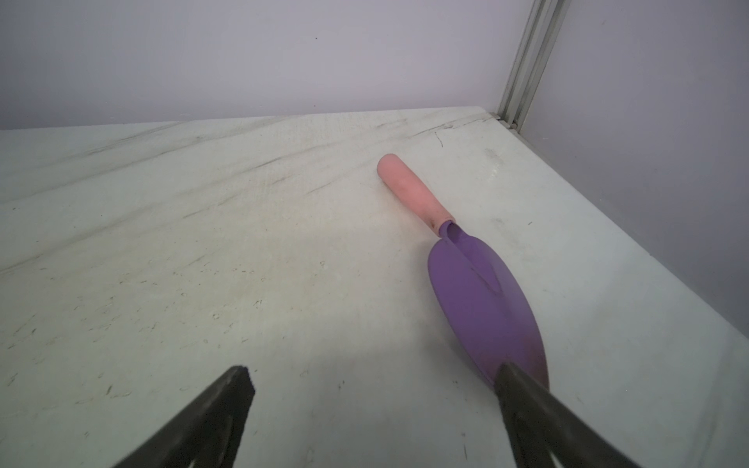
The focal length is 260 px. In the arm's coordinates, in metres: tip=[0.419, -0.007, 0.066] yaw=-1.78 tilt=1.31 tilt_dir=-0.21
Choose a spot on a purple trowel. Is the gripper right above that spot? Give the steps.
Purple trowel: pixel (477, 288)
Going straight down, the gripper lands at: (367, 425)
Gap right in the image: about 0.063 m
Gap up in the image: about 0.057 m
Image right, in the arm's axes = (cos(yaw), sin(yaw)) = (cos(-1.78), sin(-1.78)) = (-0.208, -0.978)
Image up, in the arm's axes = (-sin(yaw), cos(yaw)) = (0.978, -0.208)
Move = gap right * image right + gap up * image up = 0.063 * (-0.208, -0.978) + 0.057 * (0.978, -0.208) = (0.043, -0.073) m
Goal = tip + move = (0.419, -0.007) + (0.043, -0.073) = (0.462, -0.080) m
Distance to move = sqrt(0.043^2 + (-0.073)^2) = 0.085 m
Lined up (within 0.02 m)? 0.085 >= 0.02, so no
